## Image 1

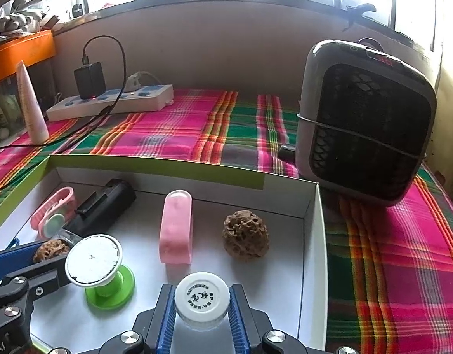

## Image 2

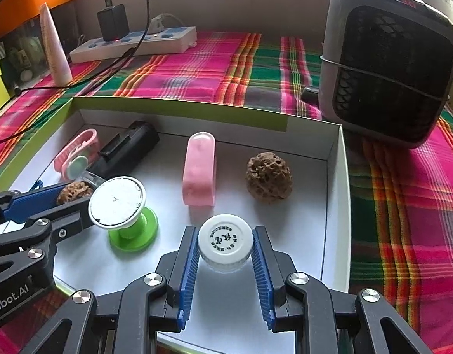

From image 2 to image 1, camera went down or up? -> up
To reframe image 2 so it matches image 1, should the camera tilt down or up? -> up
